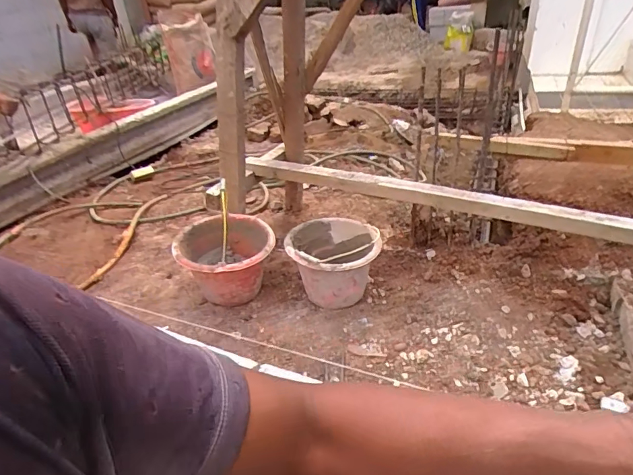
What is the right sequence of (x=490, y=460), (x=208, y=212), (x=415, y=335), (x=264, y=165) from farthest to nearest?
(x=208, y=212), (x=264, y=165), (x=415, y=335), (x=490, y=460)

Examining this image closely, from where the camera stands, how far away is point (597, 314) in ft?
4.592

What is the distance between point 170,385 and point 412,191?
1324 mm

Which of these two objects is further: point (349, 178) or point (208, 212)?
point (208, 212)

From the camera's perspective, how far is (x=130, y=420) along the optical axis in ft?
0.764

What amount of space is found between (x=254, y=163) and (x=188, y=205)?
2.108 feet

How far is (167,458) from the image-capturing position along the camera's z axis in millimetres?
248

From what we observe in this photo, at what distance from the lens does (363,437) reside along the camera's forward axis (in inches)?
12.46

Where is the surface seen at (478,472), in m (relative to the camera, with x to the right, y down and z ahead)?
(0.110, 0.159, 0.300)

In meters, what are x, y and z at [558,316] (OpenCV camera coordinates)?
(0.752, 0.246, 1.387)

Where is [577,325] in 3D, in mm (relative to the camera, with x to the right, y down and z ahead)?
(793, 267, 1353)

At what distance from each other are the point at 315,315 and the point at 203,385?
1188 mm

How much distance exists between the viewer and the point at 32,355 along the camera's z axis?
0.198 meters

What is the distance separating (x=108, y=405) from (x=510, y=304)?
56.00 inches

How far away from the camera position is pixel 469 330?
132.2 centimetres

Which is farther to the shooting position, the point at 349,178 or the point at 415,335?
the point at 349,178

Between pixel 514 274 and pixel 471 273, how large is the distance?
14.8 centimetres

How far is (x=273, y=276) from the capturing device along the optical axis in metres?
1.658

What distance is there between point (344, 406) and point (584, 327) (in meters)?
1.304

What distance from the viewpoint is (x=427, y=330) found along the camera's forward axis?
1.336 metres

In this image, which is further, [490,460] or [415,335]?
[415,335]

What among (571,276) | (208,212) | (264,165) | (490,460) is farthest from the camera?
(208,212)

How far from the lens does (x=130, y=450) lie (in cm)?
23.6
